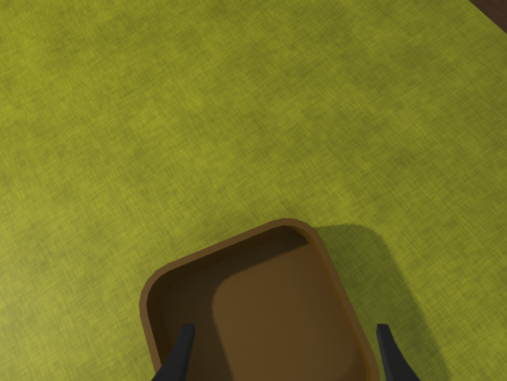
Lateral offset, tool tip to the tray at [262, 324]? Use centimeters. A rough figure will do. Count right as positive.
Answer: -2
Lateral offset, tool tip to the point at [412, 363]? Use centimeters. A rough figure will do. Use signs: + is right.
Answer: 13
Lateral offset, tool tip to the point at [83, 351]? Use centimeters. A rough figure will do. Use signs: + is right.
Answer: -21
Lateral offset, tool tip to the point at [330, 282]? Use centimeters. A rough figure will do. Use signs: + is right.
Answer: 5
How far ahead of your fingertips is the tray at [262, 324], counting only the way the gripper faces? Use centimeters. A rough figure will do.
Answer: 20
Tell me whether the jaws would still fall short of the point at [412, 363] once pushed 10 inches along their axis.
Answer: no
